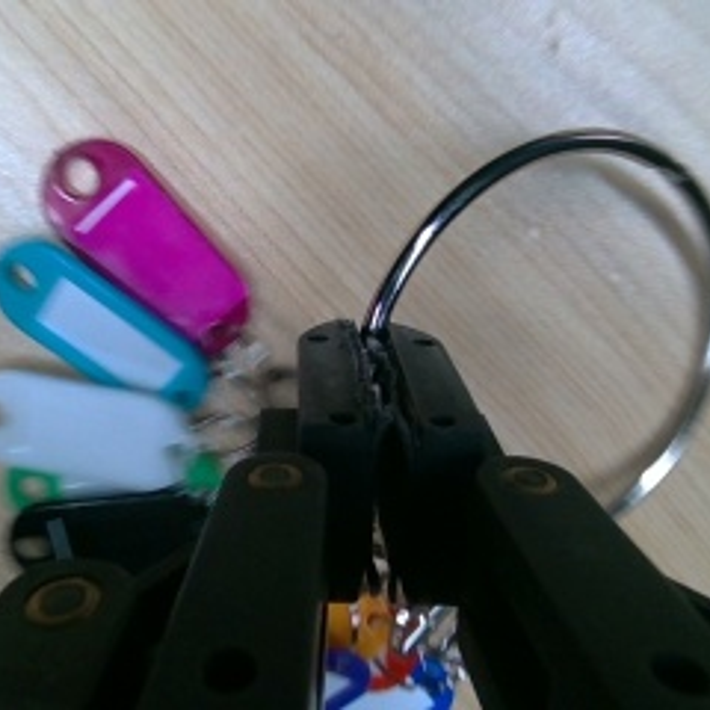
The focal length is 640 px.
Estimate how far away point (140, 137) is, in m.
0.12
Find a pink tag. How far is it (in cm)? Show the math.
Location: (119, 220)
Edge pixels: (57, 155), (237, 335)
Size in the image = sqrt((237 - 57)^2 + (335 - 155)^2) = 255 px
True size ≈ 4.8 cm
Depth = focal length * true size / size in the image = 640 * 4.8 / 255 = 12.0 cm
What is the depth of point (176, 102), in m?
0.12
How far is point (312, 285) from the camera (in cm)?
13.0
